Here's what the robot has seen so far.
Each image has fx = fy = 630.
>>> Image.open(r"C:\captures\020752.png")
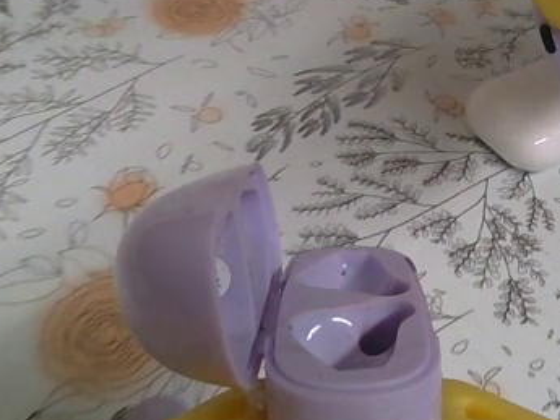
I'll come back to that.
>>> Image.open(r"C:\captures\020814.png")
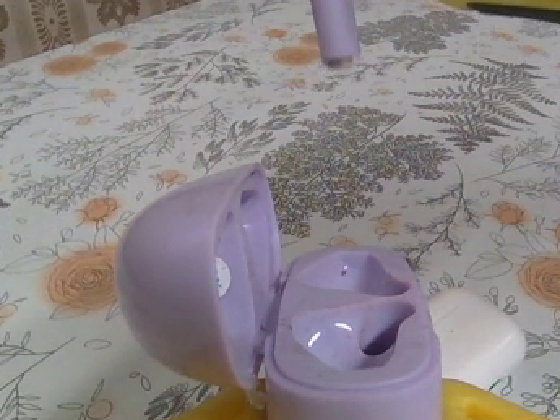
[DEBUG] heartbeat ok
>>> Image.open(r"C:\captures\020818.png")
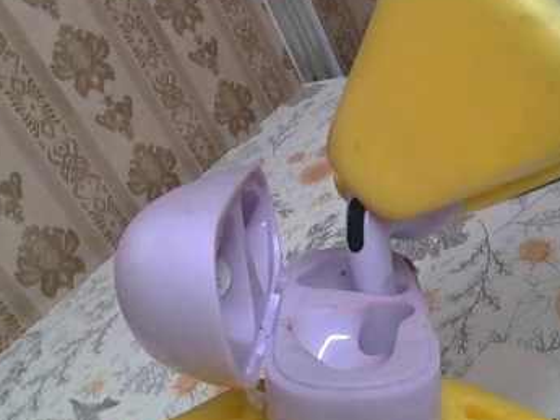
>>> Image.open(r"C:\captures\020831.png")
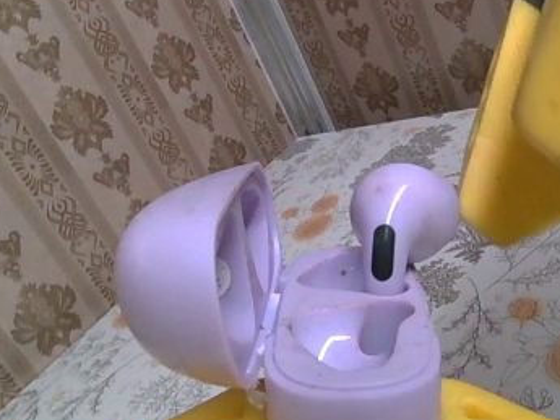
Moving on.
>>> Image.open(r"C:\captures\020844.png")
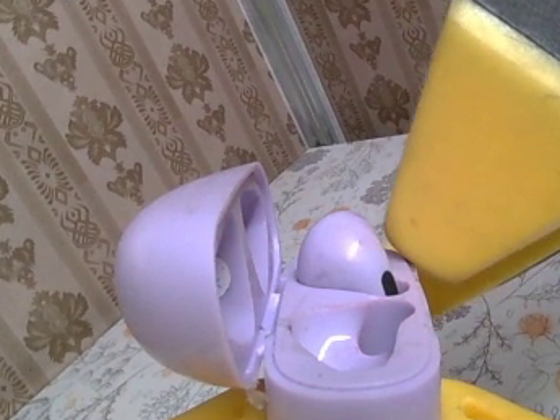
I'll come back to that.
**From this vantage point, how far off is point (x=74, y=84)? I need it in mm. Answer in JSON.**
{"result_mm": 653}

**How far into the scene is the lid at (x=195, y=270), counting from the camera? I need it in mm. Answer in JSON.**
{"result_mm": 68}

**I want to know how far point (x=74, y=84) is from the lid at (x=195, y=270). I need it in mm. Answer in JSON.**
{"result_mm": 632}

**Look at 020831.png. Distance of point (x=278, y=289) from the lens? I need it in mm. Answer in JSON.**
{"result_mm": 91}

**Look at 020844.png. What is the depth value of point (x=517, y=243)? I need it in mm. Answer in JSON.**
{"result_mm": 87}

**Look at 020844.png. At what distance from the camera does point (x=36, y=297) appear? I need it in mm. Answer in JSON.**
{"result_mm": 617}

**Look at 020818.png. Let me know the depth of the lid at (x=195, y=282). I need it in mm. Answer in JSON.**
{"result_mm": 68}

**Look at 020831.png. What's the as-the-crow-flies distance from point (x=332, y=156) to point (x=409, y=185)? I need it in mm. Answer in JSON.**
{"result_mm": 633}

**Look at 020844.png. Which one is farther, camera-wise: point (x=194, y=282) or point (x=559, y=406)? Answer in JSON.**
{"result": "point (x=559, y=406)"}

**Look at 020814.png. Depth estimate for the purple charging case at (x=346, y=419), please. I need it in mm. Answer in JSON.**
{"result_mm": 64}

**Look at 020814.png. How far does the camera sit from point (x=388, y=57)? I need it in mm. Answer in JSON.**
{"result_mm": 511}

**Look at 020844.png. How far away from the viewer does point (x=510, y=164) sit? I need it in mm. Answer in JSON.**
{"result_mm": 83}

